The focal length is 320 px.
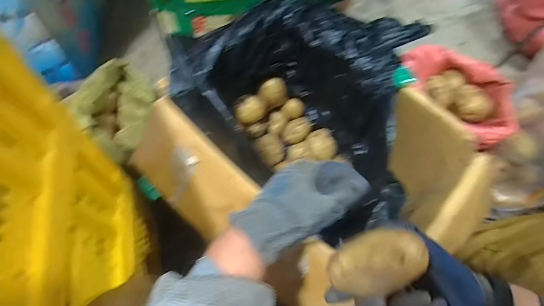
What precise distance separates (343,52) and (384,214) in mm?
345

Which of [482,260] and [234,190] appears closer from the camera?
[234,190]

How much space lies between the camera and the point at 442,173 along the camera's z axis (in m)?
0.551

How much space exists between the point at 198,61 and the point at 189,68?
0.037m

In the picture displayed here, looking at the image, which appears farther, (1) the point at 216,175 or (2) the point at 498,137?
(2) the point at 498,137

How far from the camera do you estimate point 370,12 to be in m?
1.297

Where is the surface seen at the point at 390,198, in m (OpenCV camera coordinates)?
(0.257, 0.098, 0.695)

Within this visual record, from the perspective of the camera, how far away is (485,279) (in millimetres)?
309

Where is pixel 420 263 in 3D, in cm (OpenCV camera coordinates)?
(13.7, 10.2, 29.5)

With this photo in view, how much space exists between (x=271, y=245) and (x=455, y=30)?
126.0 cm

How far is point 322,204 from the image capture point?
0.299 meters

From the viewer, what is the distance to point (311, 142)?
0.798 m

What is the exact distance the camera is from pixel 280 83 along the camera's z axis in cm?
74.8

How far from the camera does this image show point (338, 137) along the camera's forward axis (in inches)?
30.96

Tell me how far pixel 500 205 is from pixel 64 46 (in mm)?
1159

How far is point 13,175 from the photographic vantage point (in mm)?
309

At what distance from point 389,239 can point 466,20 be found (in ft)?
3.954

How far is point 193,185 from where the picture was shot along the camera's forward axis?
0.501 m

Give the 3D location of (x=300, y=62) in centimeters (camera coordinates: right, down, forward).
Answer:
(6.1, -19.7, 69.6)

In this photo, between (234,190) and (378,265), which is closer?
(378,265)

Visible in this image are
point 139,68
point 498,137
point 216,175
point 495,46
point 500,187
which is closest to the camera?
point 216,175

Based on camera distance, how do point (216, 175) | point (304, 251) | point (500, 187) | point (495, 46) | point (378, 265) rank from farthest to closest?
point (495, 46)
point (500, 187)
point (216, 175)
point (304, 251)
point (378, 265)

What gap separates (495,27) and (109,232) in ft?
4.353
